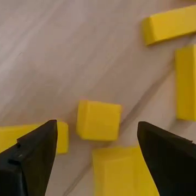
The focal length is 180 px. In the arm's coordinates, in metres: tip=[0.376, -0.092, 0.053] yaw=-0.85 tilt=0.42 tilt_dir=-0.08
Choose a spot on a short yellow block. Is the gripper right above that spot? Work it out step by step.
Short yellow block: pixel (98, 120)
Spot straight below the gripper: (82, 122)
Error right in the picture ≈ 0.013 m
Error up in the picture ≈ 0.002 m
Picture right, in the arm's axes = (cos(yaw), sin(yaw)) = (cos(-0.85), sin(-0.85)) = (0.660, -0.751)
Picture up, in the arm's axes = (-sin(yaw), cos(yaw)) = (0.751, 0.660)
Move = error right · picture right + error up · picture up = 0.013 · (0.660, -0.751) + 0.002 · (0.751, 0.660) = (0.010, -0.008) m
New position = tip + move = (0.376, -0.092) + (0.010, -0.008) = (0.386, -0.100) m
Length of the move = √(0.010² + (-0.008)²) = 0.013 m
Lined up (within 0.02 m)? 0.013 < 0.02, so yes
